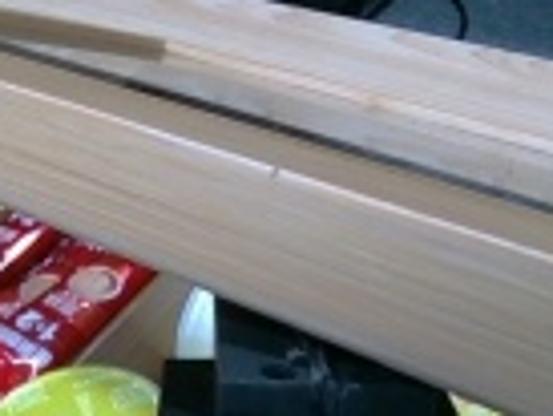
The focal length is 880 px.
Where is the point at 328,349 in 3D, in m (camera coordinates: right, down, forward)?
(0.005, 0.014, 0.086)

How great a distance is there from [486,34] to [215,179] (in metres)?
1.720

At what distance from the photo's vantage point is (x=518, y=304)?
72mm

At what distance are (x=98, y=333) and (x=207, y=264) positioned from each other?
0.167 meters

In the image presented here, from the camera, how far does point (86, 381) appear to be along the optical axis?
0.220 metres

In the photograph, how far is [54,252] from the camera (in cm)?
27.8

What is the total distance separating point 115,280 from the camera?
9.93 inches

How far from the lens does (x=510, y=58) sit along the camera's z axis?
0.472 meters

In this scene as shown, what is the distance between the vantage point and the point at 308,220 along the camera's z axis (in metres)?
0.079

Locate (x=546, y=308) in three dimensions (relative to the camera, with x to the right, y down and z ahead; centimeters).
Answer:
(2.1, 0.8, 7.1)

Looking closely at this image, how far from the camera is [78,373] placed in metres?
0.222

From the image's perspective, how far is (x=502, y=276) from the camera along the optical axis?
7.2cm

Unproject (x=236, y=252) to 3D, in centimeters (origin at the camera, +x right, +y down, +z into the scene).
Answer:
(-0.4, 0.4, 8.3)

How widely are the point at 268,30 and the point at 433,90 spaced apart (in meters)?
0.112

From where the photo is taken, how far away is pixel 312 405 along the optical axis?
7.9 cm
